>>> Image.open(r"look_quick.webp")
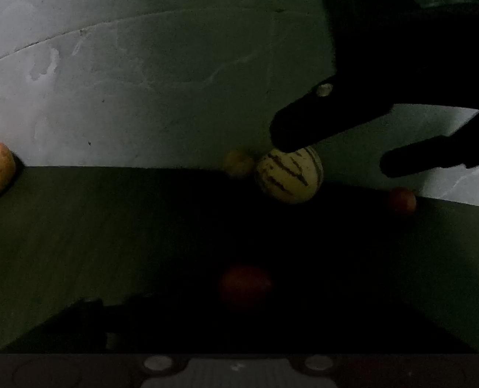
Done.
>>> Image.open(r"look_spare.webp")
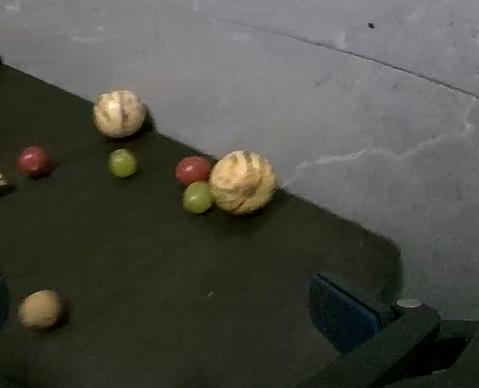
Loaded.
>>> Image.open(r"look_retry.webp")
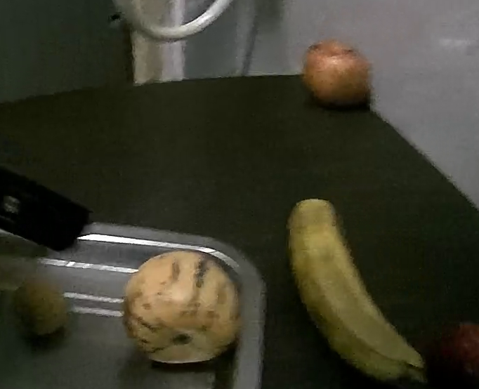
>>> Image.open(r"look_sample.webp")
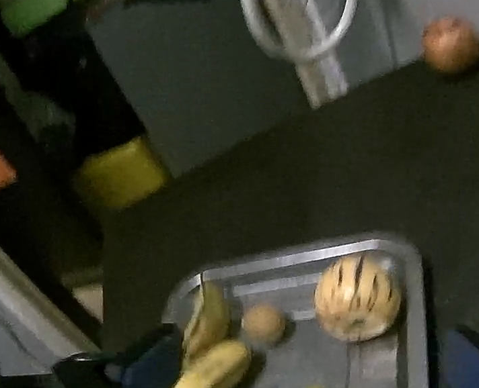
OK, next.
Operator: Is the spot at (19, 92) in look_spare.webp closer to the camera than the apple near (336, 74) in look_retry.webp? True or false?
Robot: false
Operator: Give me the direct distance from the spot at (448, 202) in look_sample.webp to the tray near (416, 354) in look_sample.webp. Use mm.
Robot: 147 mm
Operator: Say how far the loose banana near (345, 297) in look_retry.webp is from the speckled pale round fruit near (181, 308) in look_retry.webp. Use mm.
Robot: 84 mm
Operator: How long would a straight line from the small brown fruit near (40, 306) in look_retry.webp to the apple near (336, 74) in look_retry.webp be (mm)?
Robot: 341 mm
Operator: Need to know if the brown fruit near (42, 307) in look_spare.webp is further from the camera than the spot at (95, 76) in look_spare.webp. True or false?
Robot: false
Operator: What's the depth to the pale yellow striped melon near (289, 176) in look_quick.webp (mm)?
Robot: 188 mm
